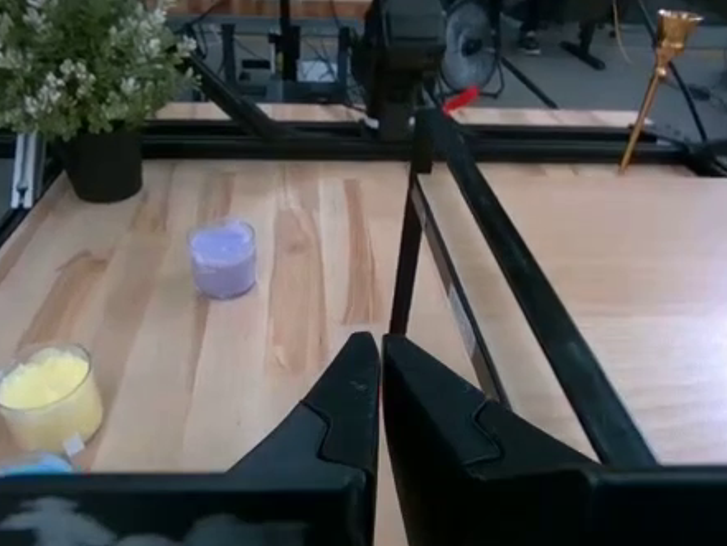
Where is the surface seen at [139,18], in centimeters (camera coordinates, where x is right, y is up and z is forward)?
(-17.7, 20.0, 41.4)

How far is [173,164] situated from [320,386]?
1.822 ft

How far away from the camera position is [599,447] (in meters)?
0.104

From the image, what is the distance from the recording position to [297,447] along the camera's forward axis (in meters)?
0.063

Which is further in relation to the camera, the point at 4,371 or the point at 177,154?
the point at 177,154

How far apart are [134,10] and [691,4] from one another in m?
0.399

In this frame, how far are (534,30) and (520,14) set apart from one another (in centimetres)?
18.9

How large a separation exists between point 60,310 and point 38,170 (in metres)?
0.201

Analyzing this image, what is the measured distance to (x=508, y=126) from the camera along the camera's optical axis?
0.680 metres

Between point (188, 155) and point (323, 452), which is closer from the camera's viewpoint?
point (323, 452)

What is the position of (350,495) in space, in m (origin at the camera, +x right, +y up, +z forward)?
(-0.001, -0.014, 0.035)

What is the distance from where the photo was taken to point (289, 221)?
1.645ft

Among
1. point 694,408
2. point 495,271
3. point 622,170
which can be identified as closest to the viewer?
point 694,408

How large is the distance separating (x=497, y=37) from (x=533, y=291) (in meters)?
3.583

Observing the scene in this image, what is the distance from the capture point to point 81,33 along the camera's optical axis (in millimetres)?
392

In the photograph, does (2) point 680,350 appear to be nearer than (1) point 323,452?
No

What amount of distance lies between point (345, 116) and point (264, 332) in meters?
0.401

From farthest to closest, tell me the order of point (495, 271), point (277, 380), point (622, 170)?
point (622, 170) → point (277, 380) → point (495, 271)

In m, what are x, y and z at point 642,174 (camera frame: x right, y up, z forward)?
(0.323, 0.115, 0.637)

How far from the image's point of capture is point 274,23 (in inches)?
56.06

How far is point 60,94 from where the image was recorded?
1.227 ft

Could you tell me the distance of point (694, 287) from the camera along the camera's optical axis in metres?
0.204

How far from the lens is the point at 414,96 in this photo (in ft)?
1.956
